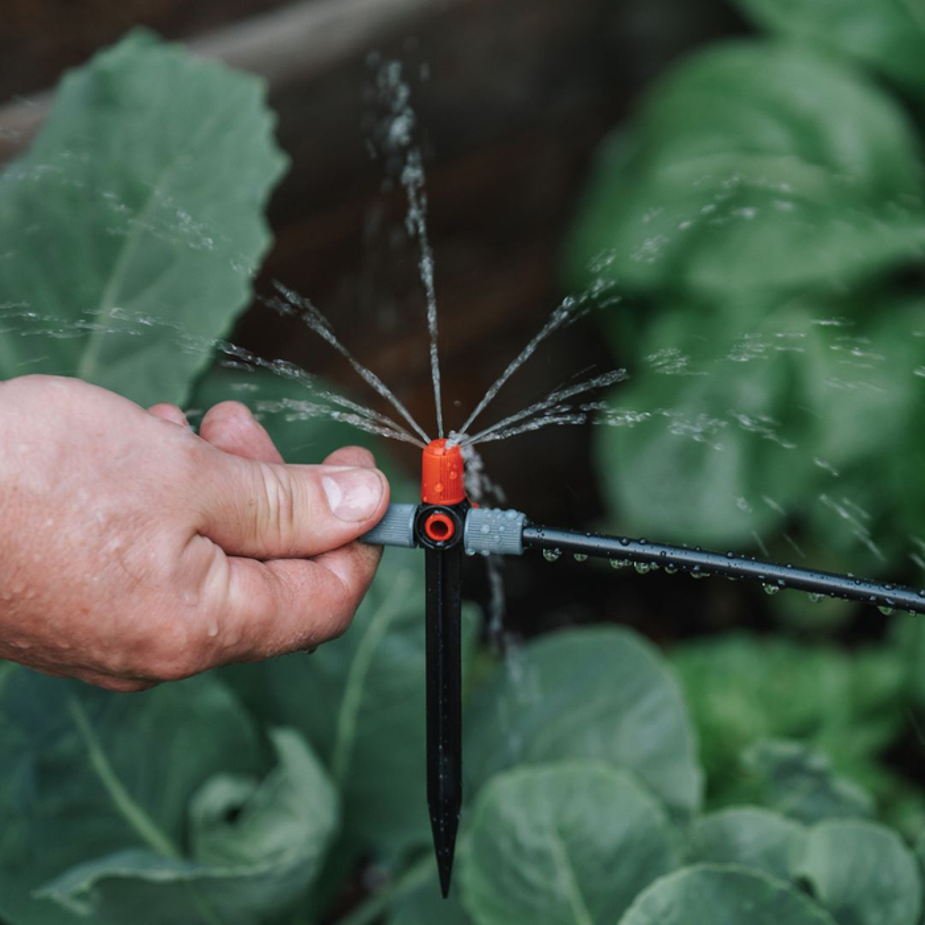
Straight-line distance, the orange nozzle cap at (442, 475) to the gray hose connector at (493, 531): 2.3 cm.
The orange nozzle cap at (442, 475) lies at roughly 48.5 cm from the camera.
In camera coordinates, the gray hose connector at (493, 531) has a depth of 48.6 cm.
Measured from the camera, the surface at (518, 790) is 64.2 cm away.
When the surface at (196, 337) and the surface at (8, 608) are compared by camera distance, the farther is the surface at (196, 337).
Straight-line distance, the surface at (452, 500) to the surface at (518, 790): 19.5 cm.
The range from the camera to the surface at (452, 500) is 48.8 cm.
